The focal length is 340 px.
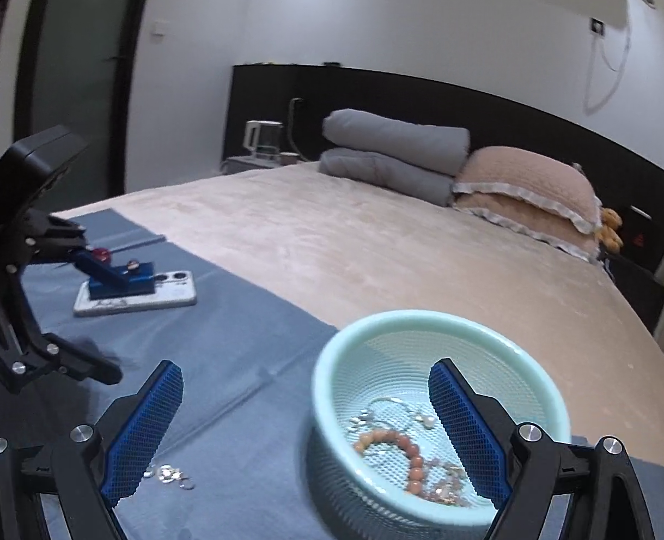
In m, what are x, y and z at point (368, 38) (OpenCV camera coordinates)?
(0.243, -1.338, 1.602)

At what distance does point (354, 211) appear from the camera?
909 millimetres

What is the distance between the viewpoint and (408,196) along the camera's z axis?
1.306m

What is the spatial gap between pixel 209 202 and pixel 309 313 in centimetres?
50.8

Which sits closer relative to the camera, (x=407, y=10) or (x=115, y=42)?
(x=115, y=42)

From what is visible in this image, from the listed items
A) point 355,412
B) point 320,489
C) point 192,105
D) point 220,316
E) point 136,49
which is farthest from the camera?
point 192,105

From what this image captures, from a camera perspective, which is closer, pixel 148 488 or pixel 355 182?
pixel 148 488

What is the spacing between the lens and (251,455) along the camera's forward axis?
0.224 meters

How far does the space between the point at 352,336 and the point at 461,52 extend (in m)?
1.810

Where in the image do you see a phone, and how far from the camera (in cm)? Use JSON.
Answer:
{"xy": [172, 294], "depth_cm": 38.2}

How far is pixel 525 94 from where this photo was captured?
134.4cm

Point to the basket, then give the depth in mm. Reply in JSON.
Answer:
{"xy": [547, 390], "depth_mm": 229}

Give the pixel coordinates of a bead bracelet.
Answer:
(416, 462)

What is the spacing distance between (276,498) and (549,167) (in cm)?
148.6

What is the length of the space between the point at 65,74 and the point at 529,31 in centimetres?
239.0

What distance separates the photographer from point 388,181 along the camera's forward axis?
1.355m

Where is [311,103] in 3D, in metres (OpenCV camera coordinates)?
(-0.104, -0.995, 1.833)

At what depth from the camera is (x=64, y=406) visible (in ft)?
0.652

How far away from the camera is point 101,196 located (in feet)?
4.916

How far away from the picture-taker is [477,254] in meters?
0.786
